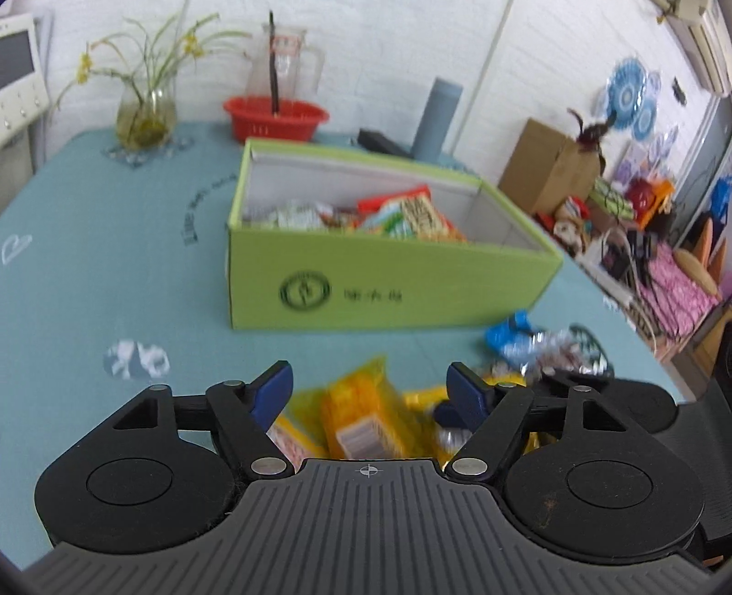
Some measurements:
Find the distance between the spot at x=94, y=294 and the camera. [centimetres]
21.1 centimetres
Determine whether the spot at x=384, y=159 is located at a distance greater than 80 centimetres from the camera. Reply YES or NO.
NO
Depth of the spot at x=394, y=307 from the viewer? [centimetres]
26.1 centimetres
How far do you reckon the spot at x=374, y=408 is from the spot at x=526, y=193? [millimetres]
880 millimetres
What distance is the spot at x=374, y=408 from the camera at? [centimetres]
16.2 centimetres
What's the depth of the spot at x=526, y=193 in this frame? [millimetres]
862 millimetres
